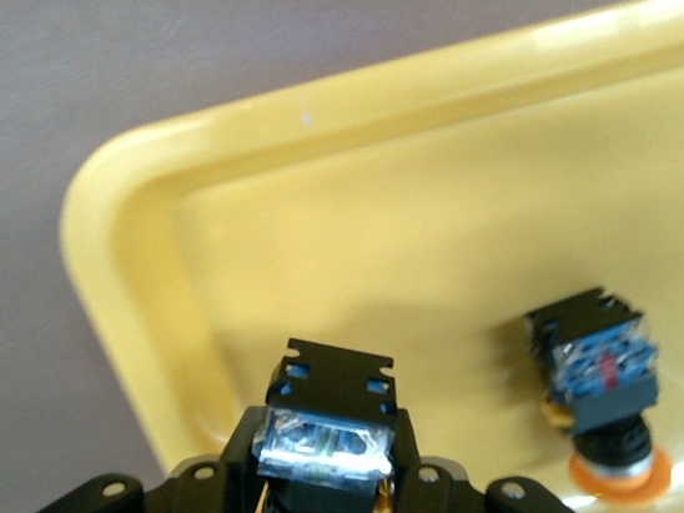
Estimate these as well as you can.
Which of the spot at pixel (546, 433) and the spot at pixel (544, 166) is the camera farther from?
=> The spot at pixel (546, 433).
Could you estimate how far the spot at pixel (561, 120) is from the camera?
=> 0.168 m.
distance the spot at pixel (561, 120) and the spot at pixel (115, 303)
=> 0.162 m.
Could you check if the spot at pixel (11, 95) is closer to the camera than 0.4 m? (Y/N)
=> Y.
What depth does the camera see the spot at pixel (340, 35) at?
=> 0.159 m.
